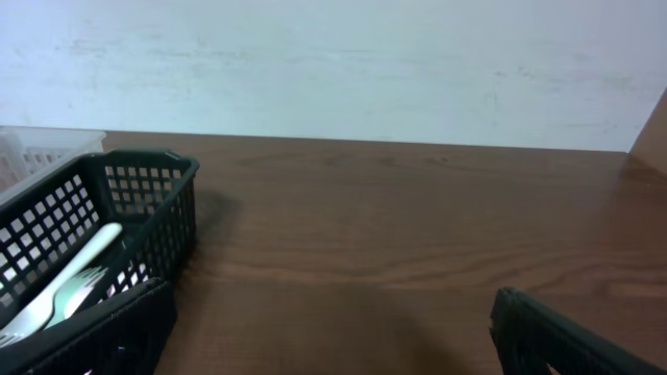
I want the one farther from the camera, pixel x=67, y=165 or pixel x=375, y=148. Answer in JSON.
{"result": "pixel x=375, y=148"}
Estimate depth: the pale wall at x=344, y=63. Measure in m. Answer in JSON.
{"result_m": 0.556}
